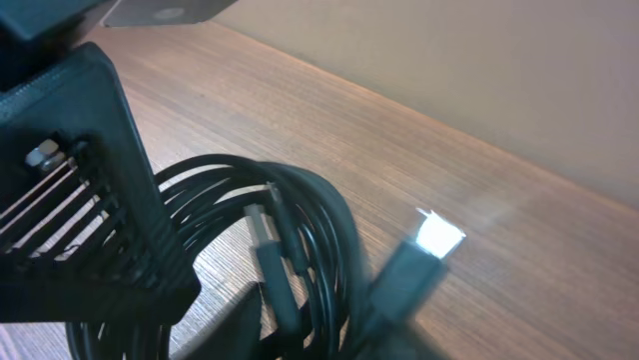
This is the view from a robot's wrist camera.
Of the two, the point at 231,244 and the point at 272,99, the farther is the point at 272,99.
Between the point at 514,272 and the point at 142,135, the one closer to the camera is the point at 514,272.
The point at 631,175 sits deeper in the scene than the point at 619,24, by 2.3 in.
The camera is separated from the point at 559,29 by 13.9 in.
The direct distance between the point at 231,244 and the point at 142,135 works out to 8.2 in.
